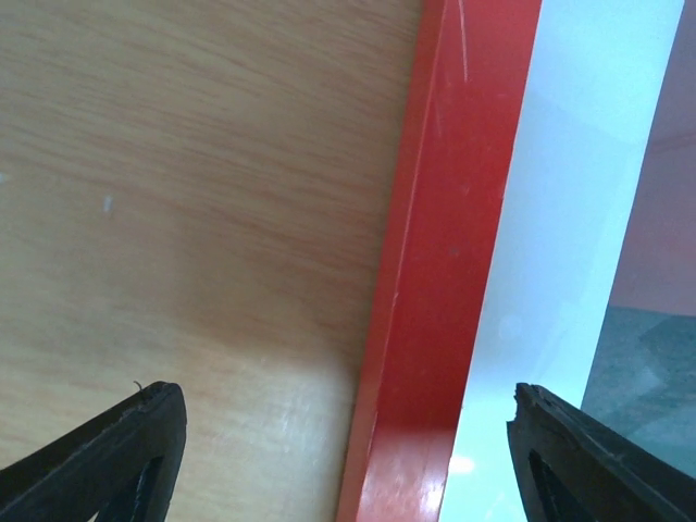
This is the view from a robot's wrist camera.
Input: what depth is the spot at (56, 58) at
Roughly is fine.
Output: 0.10 metres.
Input: please estimate depth for the spot at (566, 373)
Roughly is fine.
Output: 0.13 metres.
Input: Say how far the spot at (56, 58) is from the spot at (320, 23). Roughly is fine.
Output: 0.06 metres.
Input: Estimate the real-world distance between the spot at (208, 481) and the spot at (626, 107). Roughly is fine.
Output: 0.16 metres.
